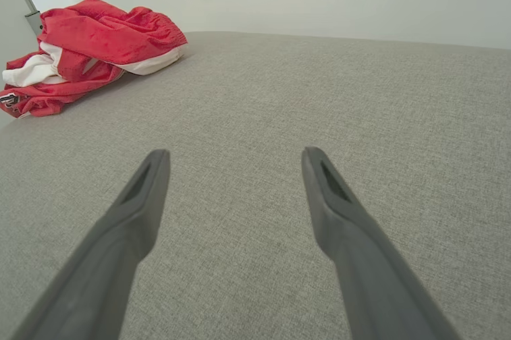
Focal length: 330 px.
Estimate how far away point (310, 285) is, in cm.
17.9
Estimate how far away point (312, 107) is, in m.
0.294
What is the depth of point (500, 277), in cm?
15.6
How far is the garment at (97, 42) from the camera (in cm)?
42.6
